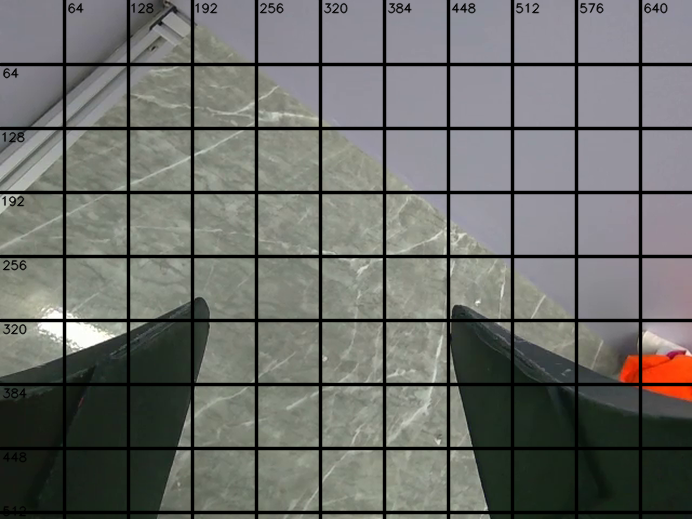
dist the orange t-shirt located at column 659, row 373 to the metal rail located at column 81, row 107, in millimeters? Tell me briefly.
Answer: Around 770 mm, point to point.
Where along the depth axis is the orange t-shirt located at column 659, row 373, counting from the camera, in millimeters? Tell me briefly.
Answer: Depth: 570 mm.
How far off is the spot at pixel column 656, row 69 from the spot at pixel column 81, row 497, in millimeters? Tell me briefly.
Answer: I get 483 mm.
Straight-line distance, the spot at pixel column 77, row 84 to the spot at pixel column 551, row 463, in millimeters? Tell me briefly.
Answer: I'd say 517 mm.
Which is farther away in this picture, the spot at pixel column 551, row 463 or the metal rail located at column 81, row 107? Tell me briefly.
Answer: The metal rail located at column 81, row 107, I'd say.
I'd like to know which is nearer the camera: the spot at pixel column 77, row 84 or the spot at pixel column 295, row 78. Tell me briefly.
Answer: The spot at pixel column 77, row 84.
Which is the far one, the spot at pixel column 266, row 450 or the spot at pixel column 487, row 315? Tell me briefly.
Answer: It would be the spot at pixel column 487, row 315.
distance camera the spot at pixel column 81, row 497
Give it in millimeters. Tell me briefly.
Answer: Maybe 81 mm.
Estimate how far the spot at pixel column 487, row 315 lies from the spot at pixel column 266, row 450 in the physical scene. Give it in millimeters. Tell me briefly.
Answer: That's roughly 353 mm.
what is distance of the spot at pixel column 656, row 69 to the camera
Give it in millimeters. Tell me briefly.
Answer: Somewhere near 367 mm.
